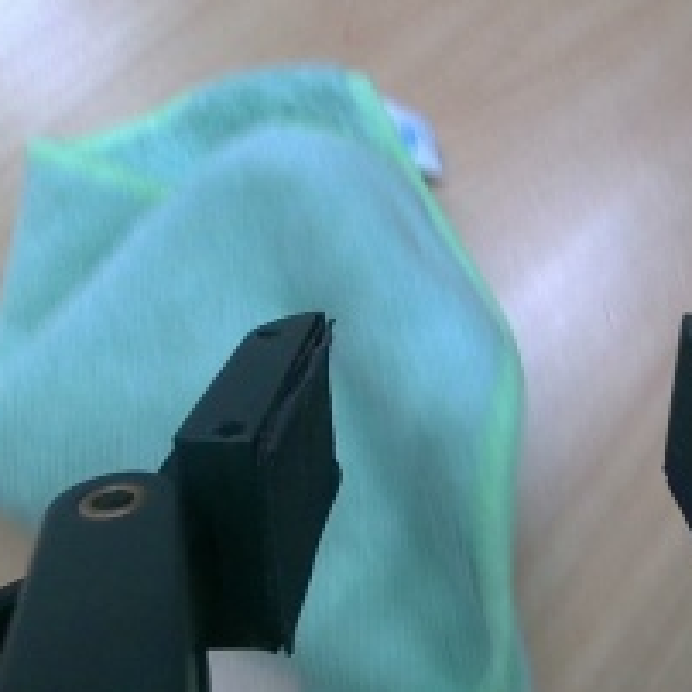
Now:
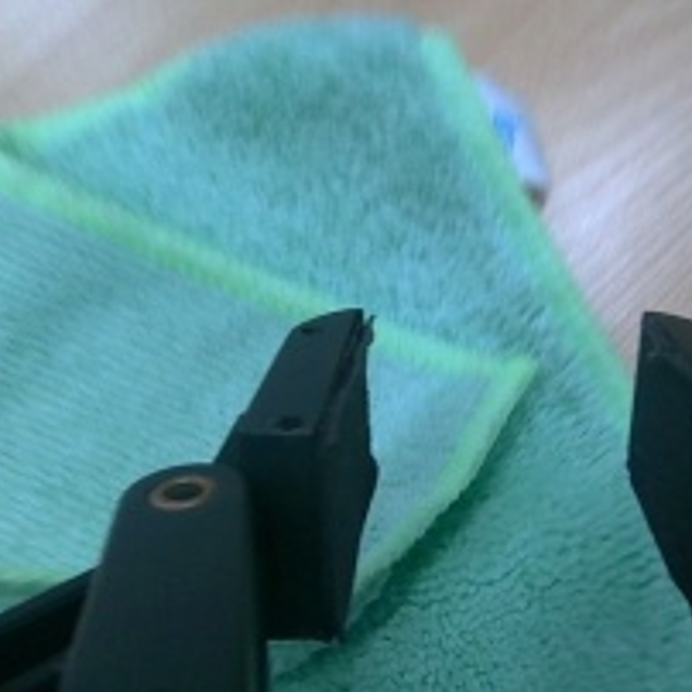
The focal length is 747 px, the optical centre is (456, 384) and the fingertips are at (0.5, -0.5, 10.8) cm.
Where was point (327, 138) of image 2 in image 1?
[289, 149]
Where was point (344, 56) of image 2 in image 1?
[297, 92]
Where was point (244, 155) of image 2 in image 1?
[230, 164]
